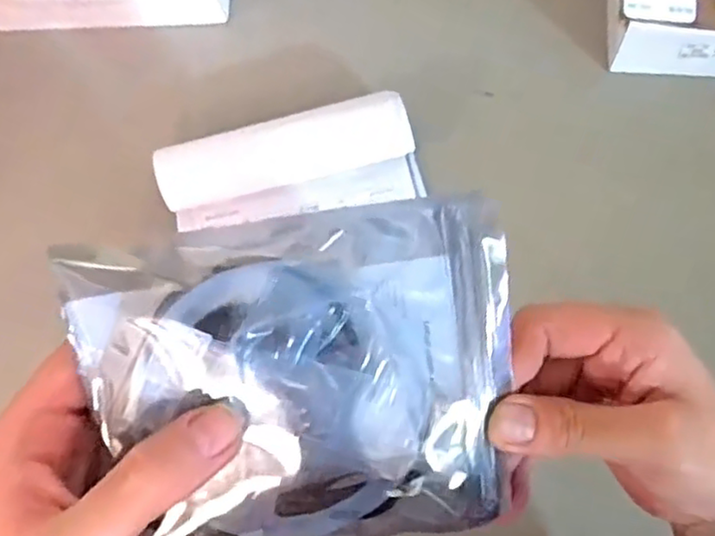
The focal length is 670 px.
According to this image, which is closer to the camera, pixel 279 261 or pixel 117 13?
pixel 279 261

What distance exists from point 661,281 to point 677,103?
0.176 metres

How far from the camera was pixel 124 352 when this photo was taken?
230mm

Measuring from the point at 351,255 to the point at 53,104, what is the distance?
1.853 ft

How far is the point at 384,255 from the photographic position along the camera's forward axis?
0.235 meters

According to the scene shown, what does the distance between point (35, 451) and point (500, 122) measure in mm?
558

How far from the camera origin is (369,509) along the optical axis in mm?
242

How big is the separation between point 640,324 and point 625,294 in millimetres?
441

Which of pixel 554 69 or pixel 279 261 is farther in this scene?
pixel 554 69

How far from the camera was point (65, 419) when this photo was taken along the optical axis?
23.3cm

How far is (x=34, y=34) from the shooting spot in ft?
2.242

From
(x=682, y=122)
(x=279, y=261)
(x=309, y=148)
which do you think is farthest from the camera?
(x=682, y=122)

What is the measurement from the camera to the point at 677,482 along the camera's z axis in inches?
9.19

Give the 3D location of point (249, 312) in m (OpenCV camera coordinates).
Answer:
(-0.035, 0.015, 0.229)

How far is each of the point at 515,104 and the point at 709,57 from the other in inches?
7.23

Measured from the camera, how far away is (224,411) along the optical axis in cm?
22.8

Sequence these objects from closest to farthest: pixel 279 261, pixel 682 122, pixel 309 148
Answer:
pixel 279 261
pixel 309 148
pixel 682 122

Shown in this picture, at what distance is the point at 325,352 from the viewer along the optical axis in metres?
0.234

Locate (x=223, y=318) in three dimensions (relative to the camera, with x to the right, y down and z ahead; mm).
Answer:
(-43, 17, 229)

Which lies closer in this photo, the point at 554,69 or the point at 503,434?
the point at 503,434

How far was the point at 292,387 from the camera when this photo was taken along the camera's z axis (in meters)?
0.234

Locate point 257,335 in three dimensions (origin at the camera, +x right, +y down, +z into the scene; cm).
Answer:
(-3.2, 2.3, 23.0)

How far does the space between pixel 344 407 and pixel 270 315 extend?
1.65 inches
